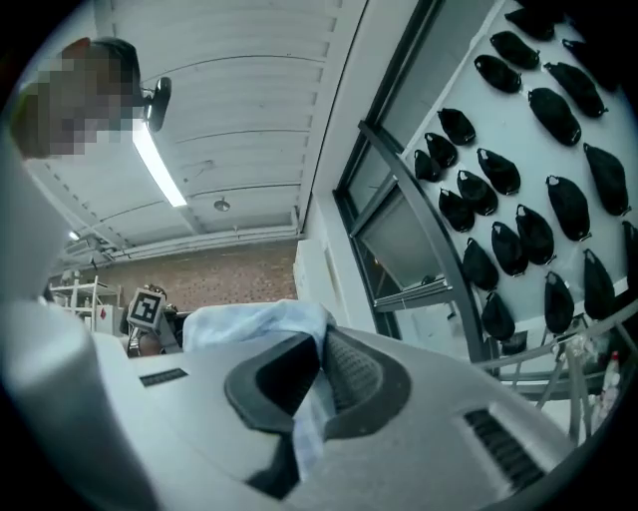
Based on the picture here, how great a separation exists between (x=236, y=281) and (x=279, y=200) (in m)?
1.508

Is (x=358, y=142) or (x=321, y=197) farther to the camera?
(x=321, y=197)

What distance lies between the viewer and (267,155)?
4.991 feet

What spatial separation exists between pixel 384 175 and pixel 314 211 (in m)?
1.043

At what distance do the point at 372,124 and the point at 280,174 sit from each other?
4.131 feet

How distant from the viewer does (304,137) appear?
142.9cm

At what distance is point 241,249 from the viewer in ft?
8.144

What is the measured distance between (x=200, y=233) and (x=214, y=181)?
1119 millimetres

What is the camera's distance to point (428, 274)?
41.81 inches

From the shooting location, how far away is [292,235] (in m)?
2.597

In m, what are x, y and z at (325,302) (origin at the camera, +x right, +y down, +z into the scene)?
(0.023, 0.498, 1.362)

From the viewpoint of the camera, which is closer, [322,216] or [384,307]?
[384,307]

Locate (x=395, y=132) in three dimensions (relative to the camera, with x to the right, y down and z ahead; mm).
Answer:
(613, -1000, 1006)

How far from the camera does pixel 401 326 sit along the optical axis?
1335 mm

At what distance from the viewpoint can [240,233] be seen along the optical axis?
216.6cm

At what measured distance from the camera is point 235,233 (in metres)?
2.136

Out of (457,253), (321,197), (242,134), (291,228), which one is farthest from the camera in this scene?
(291,228)
